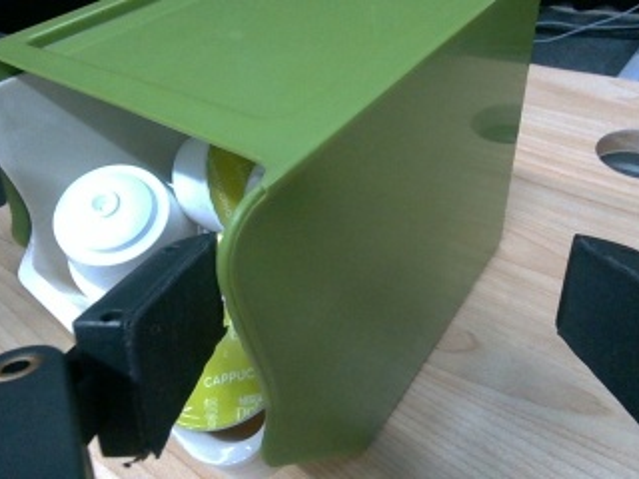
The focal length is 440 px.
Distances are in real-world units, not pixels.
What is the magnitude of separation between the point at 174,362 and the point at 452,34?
0.09 m

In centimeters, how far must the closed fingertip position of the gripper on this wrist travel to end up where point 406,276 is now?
1.7

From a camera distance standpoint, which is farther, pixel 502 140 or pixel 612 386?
pixel 502 140

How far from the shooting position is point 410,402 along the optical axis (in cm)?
16.8

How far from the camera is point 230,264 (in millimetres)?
66

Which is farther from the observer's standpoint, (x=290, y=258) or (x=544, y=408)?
(x=544, y=408)

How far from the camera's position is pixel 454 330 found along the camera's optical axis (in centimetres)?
18.5

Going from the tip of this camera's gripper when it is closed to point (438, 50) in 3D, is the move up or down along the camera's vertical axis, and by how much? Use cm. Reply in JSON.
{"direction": "up", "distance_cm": 4.7}

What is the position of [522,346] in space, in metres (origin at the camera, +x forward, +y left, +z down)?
(0.174, -0.084, 0.044)

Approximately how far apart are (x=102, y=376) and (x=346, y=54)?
3.27 inches

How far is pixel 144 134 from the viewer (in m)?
0.18

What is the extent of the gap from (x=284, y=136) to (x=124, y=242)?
0.290ft

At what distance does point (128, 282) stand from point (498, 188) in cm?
14.5

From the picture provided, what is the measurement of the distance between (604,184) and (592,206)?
0.81 inches

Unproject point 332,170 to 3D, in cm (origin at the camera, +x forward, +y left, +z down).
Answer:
(7.7, -0.2, -1.2)

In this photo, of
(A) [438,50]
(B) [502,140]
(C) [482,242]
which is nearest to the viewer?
(A) [438,50]

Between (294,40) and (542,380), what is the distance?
0.15 m

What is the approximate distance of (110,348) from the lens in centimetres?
6.1

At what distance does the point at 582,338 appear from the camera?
0.274ft

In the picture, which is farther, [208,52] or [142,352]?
[208,52]

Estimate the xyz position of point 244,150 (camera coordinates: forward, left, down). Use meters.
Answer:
(0.074, 0.013, -0.015)

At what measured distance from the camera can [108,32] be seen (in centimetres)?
14.5

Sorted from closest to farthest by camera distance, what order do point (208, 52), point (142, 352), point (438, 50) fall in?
point (142, 352) < point (438, 50) < point (208, 52)

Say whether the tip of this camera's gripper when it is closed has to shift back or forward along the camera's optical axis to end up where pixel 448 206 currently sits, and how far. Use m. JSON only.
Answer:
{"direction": "forward", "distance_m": 0.020}

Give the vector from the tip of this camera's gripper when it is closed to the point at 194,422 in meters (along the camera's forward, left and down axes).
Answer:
(0.005, 0.049, 0.042)

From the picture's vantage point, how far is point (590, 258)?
0.08 metres

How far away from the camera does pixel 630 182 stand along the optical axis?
0.22 m
